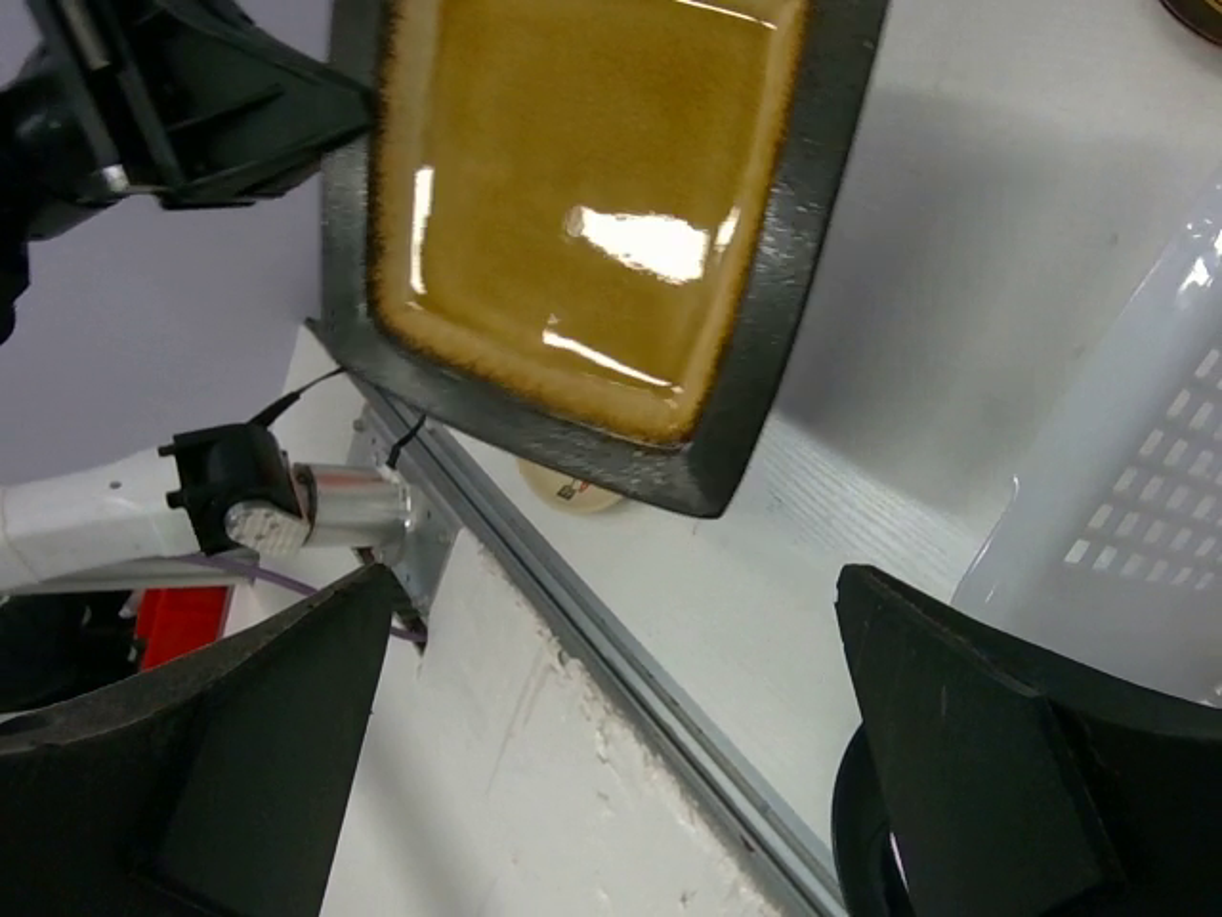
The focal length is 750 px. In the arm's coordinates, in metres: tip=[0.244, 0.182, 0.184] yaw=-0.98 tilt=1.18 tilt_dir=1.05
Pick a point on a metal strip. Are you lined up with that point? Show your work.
Metal strip: pixel (783, 849)
Spot straight below the gripper: (996, 568)
Error right in the picture ≈ -0.105 m
Error up in the picture ≈ -0.127 m
Picture right, in the arm's axes = (cos(yaw), sin(yaw)) = (cos(-0.98), sin(-0.98)) = (0.557, -0.830)
Picture up, in the arm's axes = (-sin(yaw), cos(yaw)) = (0.830, 0.557)
Move = error right · picture right + error up · picture up = -0.105 · (0.557, -0.830) + (-0.127) · (0.830, 0.557) = (-0.164, 0.016) m
Goal = tip + move = (0.244, 0.182) + (-0.164, 0.016) = (0.080, 0.198) m
Length of the move = √((-0.164)² + 0.016²) = 0.165 m
Lined up (within 0.02 m)? 0.165 ≥ 0.02, so no
